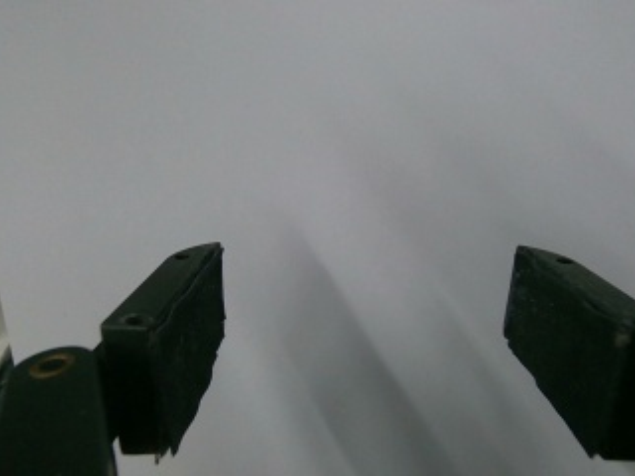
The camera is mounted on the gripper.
**how far between the surface at [207, 441] and the surface at [620, 88]
Answer in inches. Number only.**
7.0

**For this image, determine the depth of the surface at [546, 88]. Answer in inches. Number only.**
5.9

**What's the camera depth reading for the surface at [48, 231] (inches)? Number only.**
6.8

